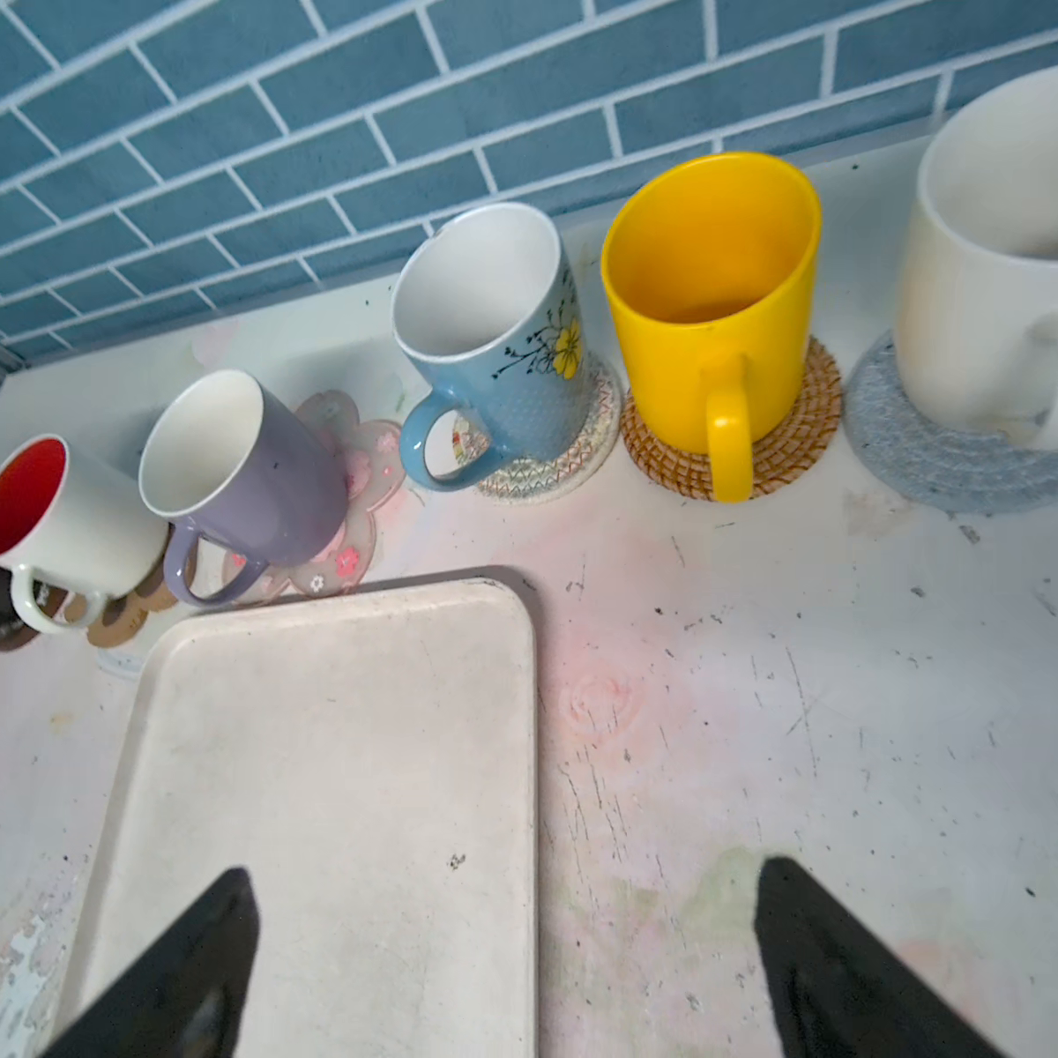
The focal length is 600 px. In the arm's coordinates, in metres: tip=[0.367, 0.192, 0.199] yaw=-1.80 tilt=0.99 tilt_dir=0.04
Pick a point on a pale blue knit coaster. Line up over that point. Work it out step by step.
Pale blue knit coaster: at (921, 458)
Where the gripper would land: (664, 885)
Offset right in the picture ≈ 0.135 m
Offset up in the picture ≈ 0.159 m
Picture right, in the arm's axes = (cos(yaw), sin(yaw)) = (cos(-1.80), sin(-1.80)) = (-0.227, -0.974)
Picture up, in the arm's axes = (-sin(yaw), cos(yaw)) = (0.974, -0.227)
Move = offset right * picture right + offset up * picture up = 0.135 * (-0.227, -0.974) + 0.159 * (0.974, -0.227) = (0.124, -0.168) m
New position = tip + move = (0.367, 0.192) + (0.124, -0.168) = (0.491, 0.024) m
Length of the move = sqrt(0.124^2 + (-0.168)^2) = 0.209 m
Lined up before moving (within 0.02 m)? 0.209 >= 0.02, so no
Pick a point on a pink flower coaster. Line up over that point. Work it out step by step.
Pink flower coaster: at (364, 476)
Where the gripper would land: (664, 885)
Offset right in the picture ≈ -0.165 m
Offset up in the picture ≈ 0.226 m
Picture right, in the arm's axes = (cos(yaw), sin(yaw)) = (cos(-1.80), sin(-1.80)) = (-0.227, -0.974)
Picture up, in the arm's axes = (-sin(yaw), cos(yaw)) = (0.974, -0.227)
Move = offset right * picture right + offset up * picture up = -0.165 * (-0.227, -0.974) + 0.226 * (0.974, -0.227) = (0.258, 0.109) m
New position = tip + move = (0.367, 0.192) + (0.258, 0.109) = (0.625, 0.301) m
Length of the move = sqrt(0.258^2 + 0.109^2) = 0.280 m
Lined up before moving (within 0.02 m)? 0.280 >= 0.02, so no
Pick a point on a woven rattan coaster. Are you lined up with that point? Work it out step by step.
Woven rattan coaster: at (799, 440)
Where the gripper would land: (664, 885)
Offset right in the picture ≈ 0.089 m
Offset up in the picture ≈ 0.181 m
Picture right, in the arm's axes = (cos(yaw), sin(yaw)) = (cos(-1.80), sin(-1.80)) = (-0.227, -0.974)
Picture up, in the arm's axes = (-sin(yaw), cos(yaw)) = (0.974, -0.227)
Move = offset right * picture right + offset up * picture up = 0.089 * (-0.227, -0.974) + 0.181 * (0.974, -0.227) = (0.156, -0.128) m
New position = tip + move = (0.367, 0.192) + (0.156, -0.128) = (0.523, 0.064) m
Length of the move = sqrt(0.156^2 + (-0.128)^2) = 0.202 m
Lined up (within 0.02 m)? 0.202 >= 0.02, so no
